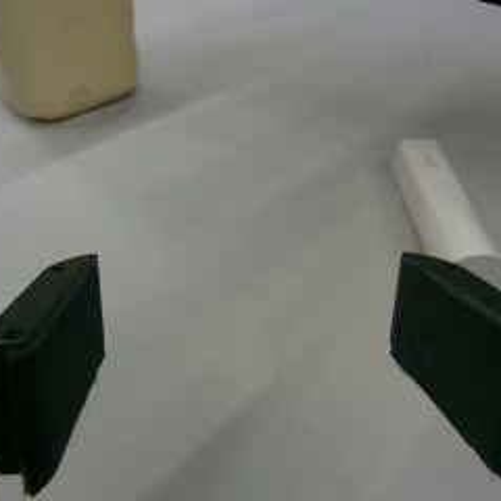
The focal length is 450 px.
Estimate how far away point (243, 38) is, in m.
0.38
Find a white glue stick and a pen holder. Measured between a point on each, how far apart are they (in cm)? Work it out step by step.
White glue stick: pixel (456, 239), depth ~ 17.9 cm
Pen holder: pixel (55, 46), depth ~ 24.3 cm
Difference across the image ~ 20.9 cm
Depth difference = 24.3 - 17.9 = 6.4 cm
Distance = sqrt(difference across the image**2 + depth difference**2) = sqrt(20.9**2 + 6.4**2) = 21.9 cm
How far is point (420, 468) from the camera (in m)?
0.14
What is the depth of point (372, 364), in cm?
16.7
